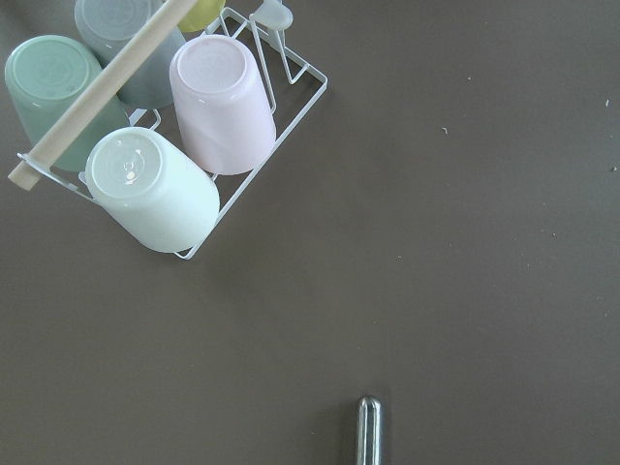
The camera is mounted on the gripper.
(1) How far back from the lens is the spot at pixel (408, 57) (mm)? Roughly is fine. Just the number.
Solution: 469
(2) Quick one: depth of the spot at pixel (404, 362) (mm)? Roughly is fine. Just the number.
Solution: 424
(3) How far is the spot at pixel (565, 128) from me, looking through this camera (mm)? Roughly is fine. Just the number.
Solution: 462
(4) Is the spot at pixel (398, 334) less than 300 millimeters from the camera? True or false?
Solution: false
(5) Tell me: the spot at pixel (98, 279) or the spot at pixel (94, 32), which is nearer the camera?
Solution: spot at pixel (94, 32)
